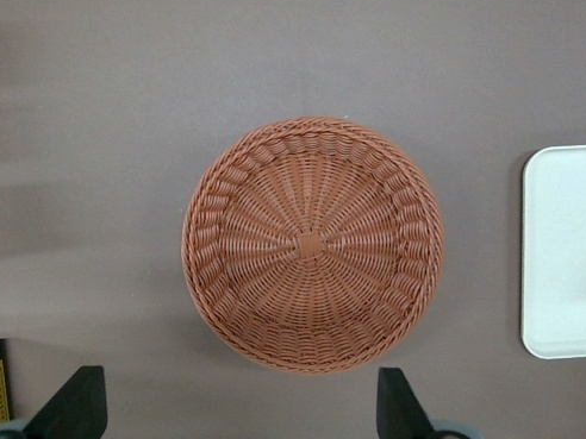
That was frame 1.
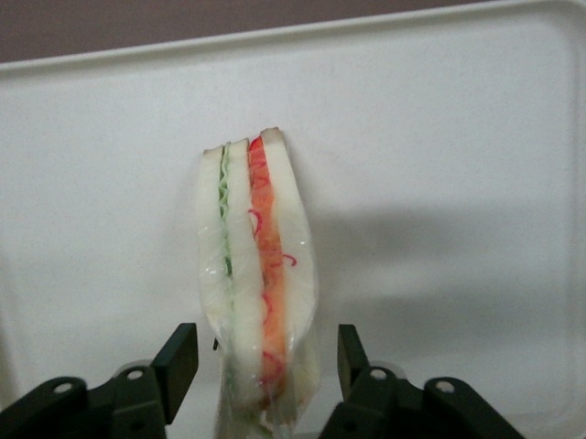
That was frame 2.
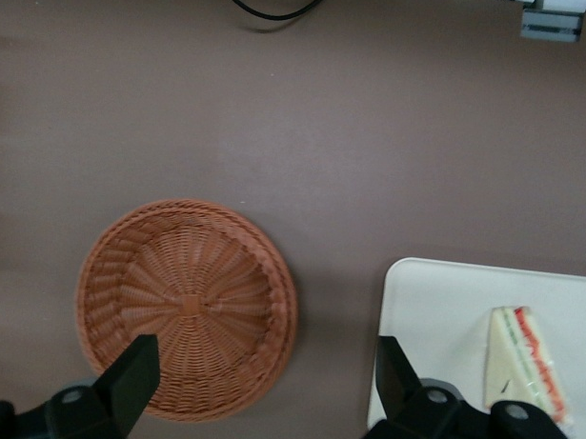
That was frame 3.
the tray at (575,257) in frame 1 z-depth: 578 millimetres.
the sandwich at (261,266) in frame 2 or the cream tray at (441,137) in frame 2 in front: The sandwich.
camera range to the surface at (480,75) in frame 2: 196 millimetres.
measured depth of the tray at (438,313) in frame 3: 503 millimetres.
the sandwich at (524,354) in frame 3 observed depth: 442 millimetres.
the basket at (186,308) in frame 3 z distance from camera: 516 millimetres.
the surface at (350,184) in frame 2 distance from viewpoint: 207 millimetres.
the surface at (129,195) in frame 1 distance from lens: 559 millimetres.
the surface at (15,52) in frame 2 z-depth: 201 millimetres.
